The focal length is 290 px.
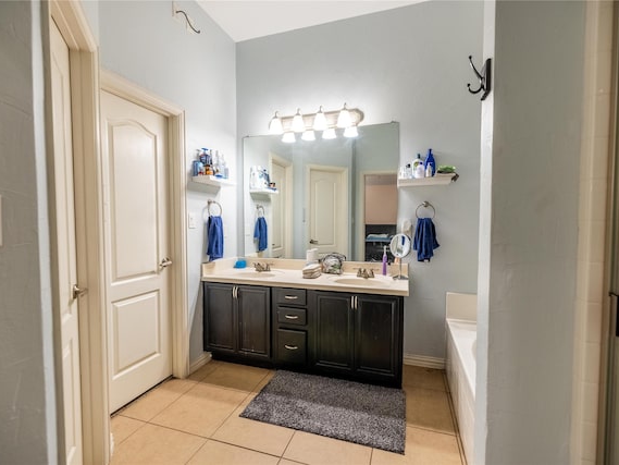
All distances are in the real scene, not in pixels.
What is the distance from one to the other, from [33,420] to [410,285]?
2.36 m

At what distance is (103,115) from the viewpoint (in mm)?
1775

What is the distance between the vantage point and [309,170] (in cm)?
281

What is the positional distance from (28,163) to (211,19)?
252cm

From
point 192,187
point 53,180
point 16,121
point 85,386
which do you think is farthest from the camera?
point 192,187

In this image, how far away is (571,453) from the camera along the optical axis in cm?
75

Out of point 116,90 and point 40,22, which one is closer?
point 40,22

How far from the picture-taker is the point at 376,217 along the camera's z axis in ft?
8.43

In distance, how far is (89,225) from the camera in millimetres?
1407

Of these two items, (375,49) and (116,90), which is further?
(375,49)

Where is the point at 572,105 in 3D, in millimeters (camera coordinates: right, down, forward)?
(681, -329, 713)

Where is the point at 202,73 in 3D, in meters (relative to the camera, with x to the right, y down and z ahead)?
(-0.90, -1.35, 2.48)

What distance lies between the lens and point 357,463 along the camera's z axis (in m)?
1.49

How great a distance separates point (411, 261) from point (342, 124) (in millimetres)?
1358

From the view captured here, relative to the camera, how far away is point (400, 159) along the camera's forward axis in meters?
2.47

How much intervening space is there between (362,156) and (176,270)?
1.85 metres

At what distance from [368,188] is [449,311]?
126 cm

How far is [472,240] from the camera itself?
2.32 meters

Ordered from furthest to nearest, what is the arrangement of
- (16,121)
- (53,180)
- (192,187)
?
(192,187) → (53,180) → (16,121)

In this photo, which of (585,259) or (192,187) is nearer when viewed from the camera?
(585,259)

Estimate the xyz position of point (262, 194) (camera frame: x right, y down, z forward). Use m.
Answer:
(-0.47, -0.39, 2.94)

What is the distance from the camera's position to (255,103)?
2.88 meters

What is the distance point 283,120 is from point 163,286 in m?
1.81
